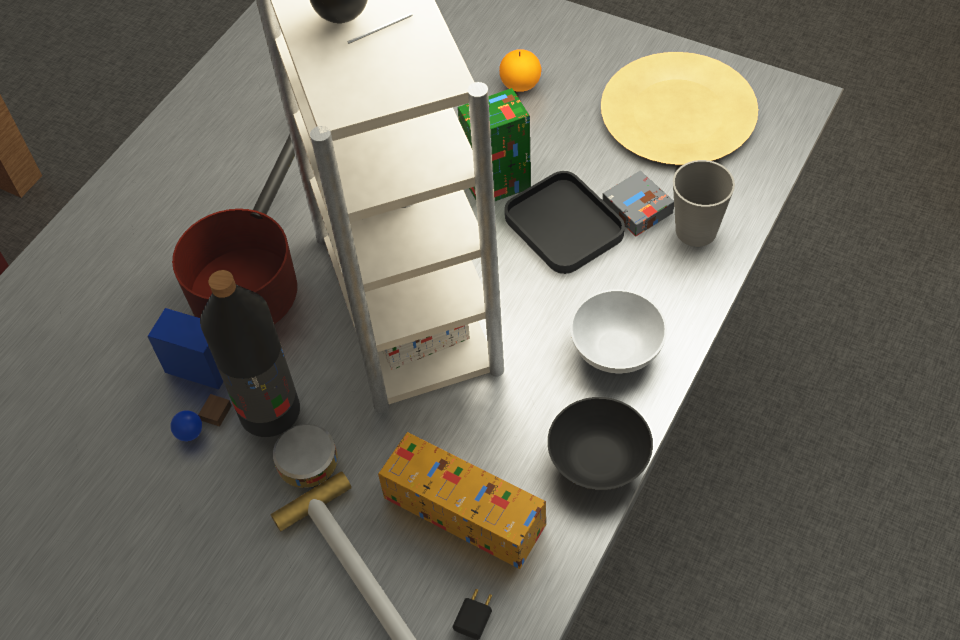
The 3D distance between the ball @ (186, 425) and the block @ (215, 410) comes to 5 cm.
Between the plate @ (679, 108) and the hammer @ (343, 549), the object deeper in the scene is the plate.
In this image, the depth of the ball @ (186, 425) is roughly 168 cm.
Between point (956, 470) and point (144, 335), the one more in the foreground is point (144, 335).
The direct distance between the hammer @ (343, 549) and point (233, 156) works out to 75 cm.
Seen from the camera, point (648, 215) lies at a depth of 186 cm.
